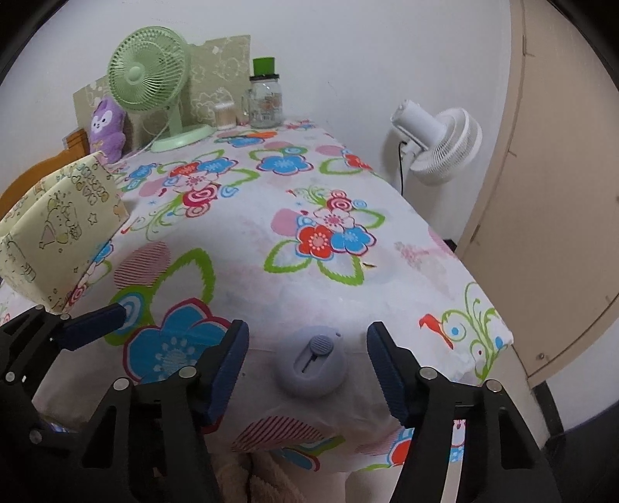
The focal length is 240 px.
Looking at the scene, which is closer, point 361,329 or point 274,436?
point 274,436

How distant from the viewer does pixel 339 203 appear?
9.52 inches

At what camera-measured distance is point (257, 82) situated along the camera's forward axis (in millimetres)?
415

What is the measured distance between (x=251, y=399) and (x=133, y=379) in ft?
0.262

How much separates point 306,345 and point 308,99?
70.1 centimetres

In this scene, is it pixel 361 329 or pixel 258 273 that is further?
pixel 258 273

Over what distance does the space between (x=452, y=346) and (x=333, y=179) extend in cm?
23.2

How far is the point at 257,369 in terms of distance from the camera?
12.0 cm

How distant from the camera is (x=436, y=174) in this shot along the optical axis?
558 millimetres

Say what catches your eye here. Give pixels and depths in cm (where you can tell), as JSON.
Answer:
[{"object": "floral tablecloth", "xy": [271, 240], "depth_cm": 19.8}, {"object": "purple plush toy", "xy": [106, 128]}, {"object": "round lavender plastic disc", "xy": [312, 361], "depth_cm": 11.6}, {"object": "light-green grilled desk fan", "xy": [149, 74]}, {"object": "green lid", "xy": [264, 66], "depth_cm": 39.2}]

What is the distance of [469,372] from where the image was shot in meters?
0.113

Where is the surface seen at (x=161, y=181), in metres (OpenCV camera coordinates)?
(-0.224, -0.128, 0.300)

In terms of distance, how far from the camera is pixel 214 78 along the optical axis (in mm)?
471

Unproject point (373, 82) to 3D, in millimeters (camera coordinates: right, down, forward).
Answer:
(205, -566, 560)

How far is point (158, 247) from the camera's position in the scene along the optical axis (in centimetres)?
19.1

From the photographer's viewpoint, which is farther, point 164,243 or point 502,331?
point 164,243

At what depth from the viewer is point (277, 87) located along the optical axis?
0.437 m

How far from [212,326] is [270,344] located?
0.040 meters
